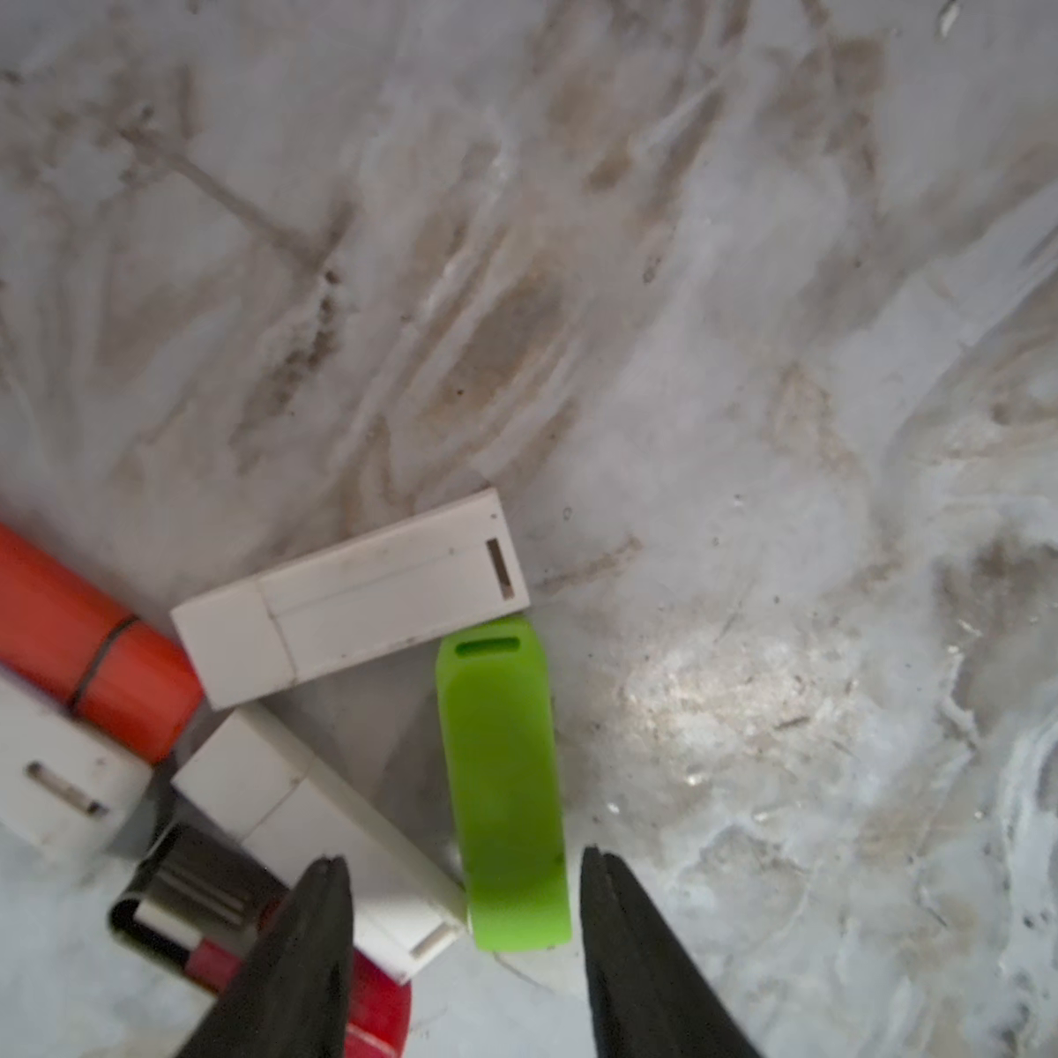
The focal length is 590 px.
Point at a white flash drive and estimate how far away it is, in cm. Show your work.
Location: (423, 578)
Edges: (193, 663), (513, 546)
Apparent span = √((513 − 193)² + (663 − 546)²) = 341 px
True span ≈ 5.5 cm
Depth = focal length × true span ÷ apparent span = 590 × 5.5 ÷ 341 = 9.5 cm
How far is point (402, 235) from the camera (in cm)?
8.8
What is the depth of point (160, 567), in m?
0.101
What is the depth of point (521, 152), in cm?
8.6
